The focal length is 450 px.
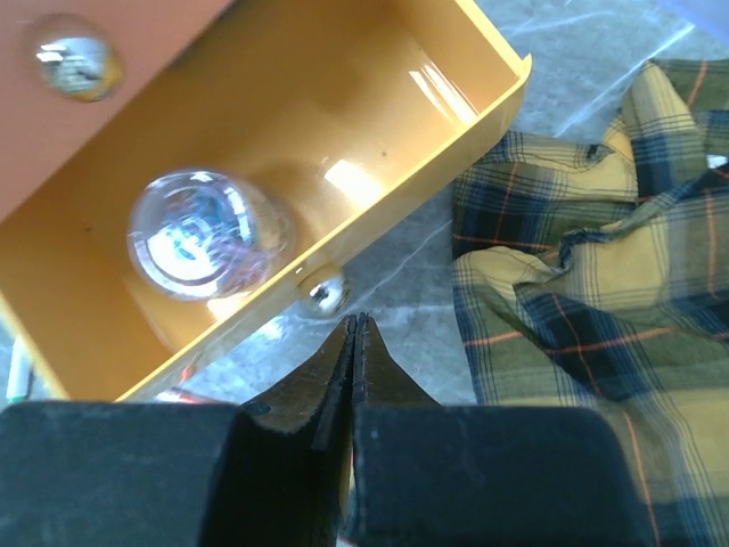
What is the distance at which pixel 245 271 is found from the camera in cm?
19.8

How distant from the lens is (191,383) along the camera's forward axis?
1.177 ft

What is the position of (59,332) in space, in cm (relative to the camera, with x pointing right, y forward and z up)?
(-14.5, 20.4, -2.8)

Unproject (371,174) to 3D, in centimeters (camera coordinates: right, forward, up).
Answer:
(-0.1, 23.4, 5.0)

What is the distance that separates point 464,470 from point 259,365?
337 millimetres

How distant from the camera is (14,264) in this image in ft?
0.674

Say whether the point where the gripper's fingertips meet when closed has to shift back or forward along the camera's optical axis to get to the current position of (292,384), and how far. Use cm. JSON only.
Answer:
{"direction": "back", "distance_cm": 5.9}

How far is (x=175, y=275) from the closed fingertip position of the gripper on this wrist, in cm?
9.1

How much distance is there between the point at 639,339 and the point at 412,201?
0.500 feet

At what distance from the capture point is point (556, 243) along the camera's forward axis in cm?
29.7

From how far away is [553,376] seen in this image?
25.7 cm

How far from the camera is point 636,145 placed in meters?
0.272

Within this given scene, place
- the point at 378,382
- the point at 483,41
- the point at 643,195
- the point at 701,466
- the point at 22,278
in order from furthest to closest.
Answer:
the point at 643,195, the point at 701,466, the point at 22,278, the point at 483,41, the point at 378,382

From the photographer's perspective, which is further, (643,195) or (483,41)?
(643,195)

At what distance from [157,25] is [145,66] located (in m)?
0.016

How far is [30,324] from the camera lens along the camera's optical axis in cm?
19.5

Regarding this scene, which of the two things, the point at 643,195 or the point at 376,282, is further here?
the point at 376,282

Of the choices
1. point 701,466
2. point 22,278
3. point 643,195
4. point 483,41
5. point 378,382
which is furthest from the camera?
point 643,195

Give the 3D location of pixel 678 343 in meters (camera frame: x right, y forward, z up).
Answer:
(0.162, 0.236, -0.038)

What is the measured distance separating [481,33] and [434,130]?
0.077m

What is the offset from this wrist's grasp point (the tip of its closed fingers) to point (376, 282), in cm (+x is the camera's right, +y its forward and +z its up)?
(0.7, 18.3, 1.1)

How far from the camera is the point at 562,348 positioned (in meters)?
0.268

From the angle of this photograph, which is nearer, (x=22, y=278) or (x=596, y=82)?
(x=22, y=278)

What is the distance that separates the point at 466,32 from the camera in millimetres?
161

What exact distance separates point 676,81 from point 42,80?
330mm

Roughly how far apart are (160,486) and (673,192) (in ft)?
1.011

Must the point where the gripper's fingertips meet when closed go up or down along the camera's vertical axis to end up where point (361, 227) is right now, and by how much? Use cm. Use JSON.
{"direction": "up", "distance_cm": 3.6}
